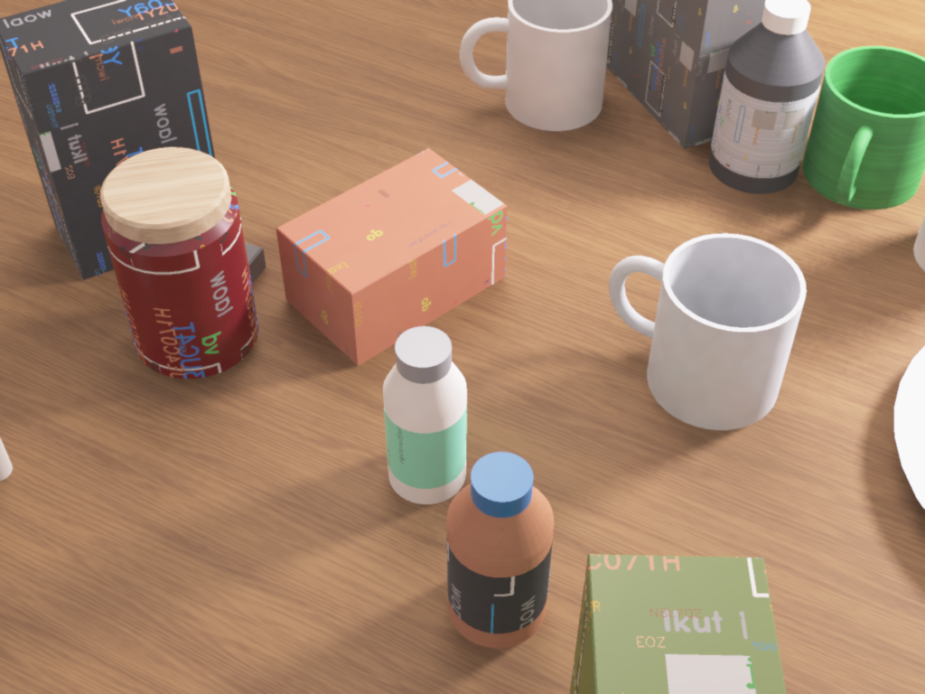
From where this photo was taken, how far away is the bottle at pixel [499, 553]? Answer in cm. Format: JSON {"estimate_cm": 60.9}
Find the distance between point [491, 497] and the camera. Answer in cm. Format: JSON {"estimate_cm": 59.5}
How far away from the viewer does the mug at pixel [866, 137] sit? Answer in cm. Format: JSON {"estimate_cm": 85.5}
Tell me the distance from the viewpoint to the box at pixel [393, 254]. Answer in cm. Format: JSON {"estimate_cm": 78.4}
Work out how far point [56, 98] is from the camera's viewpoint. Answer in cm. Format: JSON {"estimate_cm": 76.0}
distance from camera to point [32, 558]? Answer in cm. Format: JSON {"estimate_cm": 70.7}
